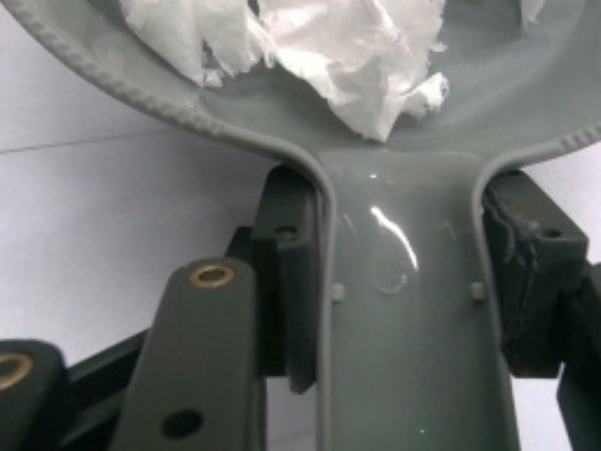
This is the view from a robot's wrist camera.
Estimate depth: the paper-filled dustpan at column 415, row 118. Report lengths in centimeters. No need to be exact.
Approximately 12 cm.
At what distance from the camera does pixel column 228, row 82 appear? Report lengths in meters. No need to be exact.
Depth: 0.13 m.
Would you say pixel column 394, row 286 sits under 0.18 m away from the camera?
yes
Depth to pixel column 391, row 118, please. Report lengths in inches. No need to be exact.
That's 5 in.
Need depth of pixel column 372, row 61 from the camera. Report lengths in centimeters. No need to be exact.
Depth: 12 cm.
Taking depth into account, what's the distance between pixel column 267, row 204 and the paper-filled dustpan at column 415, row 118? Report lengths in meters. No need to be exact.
They're about 0.05 m apart.
